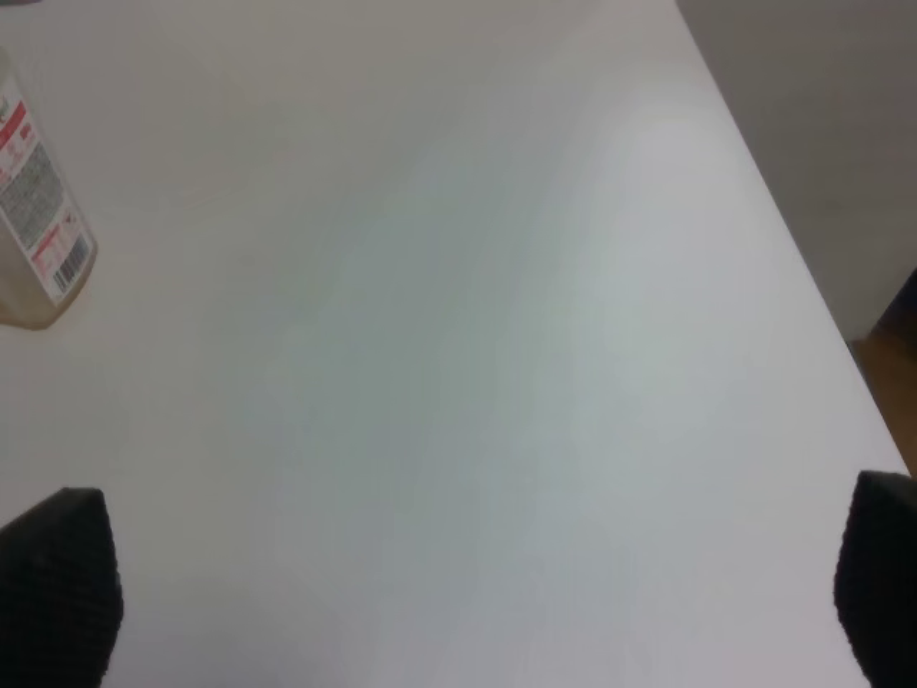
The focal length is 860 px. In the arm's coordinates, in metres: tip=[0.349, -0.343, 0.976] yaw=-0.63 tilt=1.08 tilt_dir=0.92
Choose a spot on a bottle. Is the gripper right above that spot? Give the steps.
Bottle: at (37, 215)
Going straight down, the gripper lands: below the picture
Offset right in the picture ≈ -0.184 m
Offset up in the picture ≈ 0.240 m
Picture right, in the arm's axes = (cos(yaw), sin(yaw)) = (cos(-0.63), sin(-0.63)) = (0.808, -0.589)
Picture up, in the arm's axes = (-sin(yaw), cos(yaw)) = (0.589, 0.808)
Move = offset right * picture right + offset up * picture up = -0.184 * (0.808, -0.589) + 0.240 * (0.589, 0.808) = (-0.007, 0.302) m
Goal = tip + move = (0.349, -0.343) + (-0.007, 0.302) = (0.342, -0.041) m
Length of the move = sqrt((-0.007)^2 + 0.302^2) = 0.302 m
Lined up (within 0.02 m)? 0.302 >= 0.02, so no
